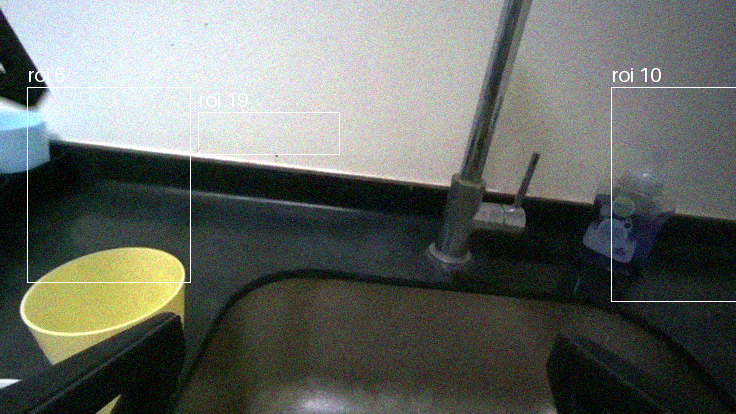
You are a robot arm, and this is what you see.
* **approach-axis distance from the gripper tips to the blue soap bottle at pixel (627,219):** 30.4 cm.
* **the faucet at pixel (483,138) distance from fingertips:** 33.7 cm.
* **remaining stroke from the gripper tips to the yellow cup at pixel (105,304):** 9.5 cm.
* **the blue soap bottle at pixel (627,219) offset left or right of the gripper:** 28.0 cm to the right.
